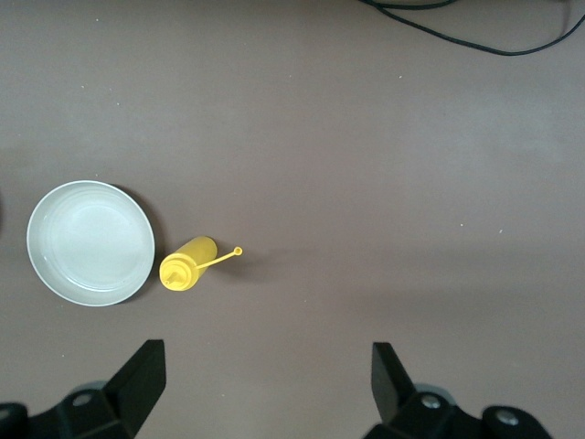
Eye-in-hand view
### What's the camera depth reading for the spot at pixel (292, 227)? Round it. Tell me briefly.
The spot at pixel (292, 227) sits about 22 inches away.

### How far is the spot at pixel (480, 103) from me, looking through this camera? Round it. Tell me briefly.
Around 21 inches.

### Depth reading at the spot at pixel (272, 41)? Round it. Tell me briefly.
It's 21 inches away.

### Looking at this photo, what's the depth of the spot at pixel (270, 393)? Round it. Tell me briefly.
Roughly 24 inches.

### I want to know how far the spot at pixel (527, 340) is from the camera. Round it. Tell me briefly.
It's about 23 inches away.

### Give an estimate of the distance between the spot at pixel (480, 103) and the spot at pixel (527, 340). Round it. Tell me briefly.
Close to 16 inches.

